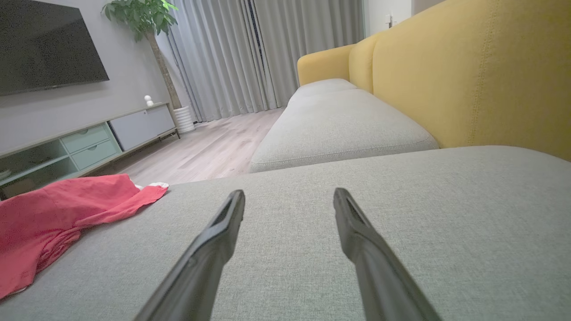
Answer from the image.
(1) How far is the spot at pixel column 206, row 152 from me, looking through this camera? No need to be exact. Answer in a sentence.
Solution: The spot at pixel column 206, row 152 appears at a camera distance of 2.1 metres.
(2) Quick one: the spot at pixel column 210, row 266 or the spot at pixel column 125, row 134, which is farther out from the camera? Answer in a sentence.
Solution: When the spot at pixel column 125, row 134 and the spot at pixel column 210, row 266 are compared by camera distance, the farther is the spot at pixel column 125, row 134.
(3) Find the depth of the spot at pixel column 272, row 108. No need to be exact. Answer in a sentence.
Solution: Relative to the camera, the spot at pixel column 272, row 108 sits at a depth of 3.7 metres.
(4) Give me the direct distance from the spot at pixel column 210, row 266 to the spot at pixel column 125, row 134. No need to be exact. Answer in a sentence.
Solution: Measured in 3D, the distance from the spot at pixel column 210, row 266 to the spot at pixel column 125, row 134 is 2.7 metres.
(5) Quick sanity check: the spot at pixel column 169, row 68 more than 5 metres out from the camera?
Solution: Nope.
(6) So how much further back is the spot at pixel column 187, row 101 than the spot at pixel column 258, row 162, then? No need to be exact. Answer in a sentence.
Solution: How much farther the spot at pixel column 187, row 101 is than the spot at pixel column 258, row 162 from the camera: 3.1 metres.
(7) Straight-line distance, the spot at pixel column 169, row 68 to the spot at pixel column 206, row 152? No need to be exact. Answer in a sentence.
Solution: The estimated distance from the spot at pixel column 206, row 152 to the spot at pixel column 169, row 68 is 2.2 metres.
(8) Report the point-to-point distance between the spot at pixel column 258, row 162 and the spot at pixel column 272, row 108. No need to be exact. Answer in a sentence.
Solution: distance from the spot at pixel column 258, row 162 to the spot at pixel column 272, row 108 is roughly 3.2 metres
